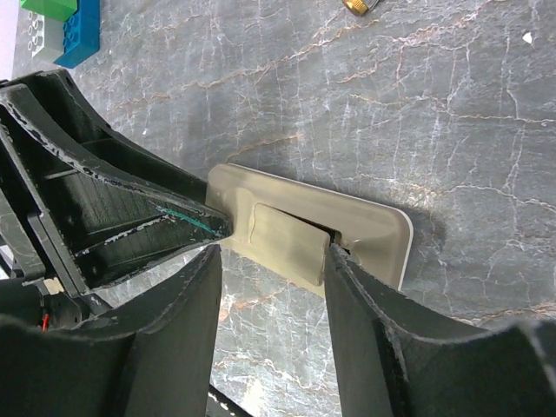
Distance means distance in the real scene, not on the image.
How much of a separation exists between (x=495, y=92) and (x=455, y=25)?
0.036 meters

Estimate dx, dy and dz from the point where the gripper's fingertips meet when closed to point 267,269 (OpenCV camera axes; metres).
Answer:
(-0.004, 0.020, 0.078)

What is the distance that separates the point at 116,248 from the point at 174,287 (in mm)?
101

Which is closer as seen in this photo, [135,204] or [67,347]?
[67,347]

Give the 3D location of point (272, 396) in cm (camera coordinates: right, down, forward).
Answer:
(-0.3, 11.2, 22.2)

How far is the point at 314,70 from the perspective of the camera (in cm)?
21.0

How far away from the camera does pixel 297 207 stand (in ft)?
0.600

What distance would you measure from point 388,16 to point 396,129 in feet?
0.186

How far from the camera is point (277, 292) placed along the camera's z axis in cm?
22.2

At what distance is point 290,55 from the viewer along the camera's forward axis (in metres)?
0.222

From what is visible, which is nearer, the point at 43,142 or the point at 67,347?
the point at 67,347

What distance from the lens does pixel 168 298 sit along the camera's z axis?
0.091 meters

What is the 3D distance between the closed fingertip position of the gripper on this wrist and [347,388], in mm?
63

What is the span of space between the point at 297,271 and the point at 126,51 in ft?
0.906

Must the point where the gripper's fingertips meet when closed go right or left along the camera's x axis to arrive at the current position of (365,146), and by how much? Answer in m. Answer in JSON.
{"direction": "right", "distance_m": 0.046}

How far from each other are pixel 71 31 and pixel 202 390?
39.1cm

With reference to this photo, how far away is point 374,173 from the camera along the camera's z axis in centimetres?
18.6

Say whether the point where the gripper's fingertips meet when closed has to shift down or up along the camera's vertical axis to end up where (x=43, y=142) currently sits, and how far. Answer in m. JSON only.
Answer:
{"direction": "up", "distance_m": 0.044}

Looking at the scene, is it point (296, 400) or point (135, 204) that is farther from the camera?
point (296, 400)

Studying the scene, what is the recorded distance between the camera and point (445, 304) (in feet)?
0.538

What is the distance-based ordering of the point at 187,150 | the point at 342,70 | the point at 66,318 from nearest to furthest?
the point at 342,70 < the point at 187,150 < the point at 66,318

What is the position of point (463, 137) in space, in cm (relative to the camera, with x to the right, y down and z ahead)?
(8.0, -3.1, 16.2)

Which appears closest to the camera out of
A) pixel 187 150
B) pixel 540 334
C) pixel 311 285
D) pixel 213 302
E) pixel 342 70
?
pixel 540 334

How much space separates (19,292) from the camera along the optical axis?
0.383 m

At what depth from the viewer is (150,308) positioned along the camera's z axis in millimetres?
85

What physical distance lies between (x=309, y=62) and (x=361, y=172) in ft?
0.236

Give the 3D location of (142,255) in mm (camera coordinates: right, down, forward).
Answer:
(-70, 24, 192)
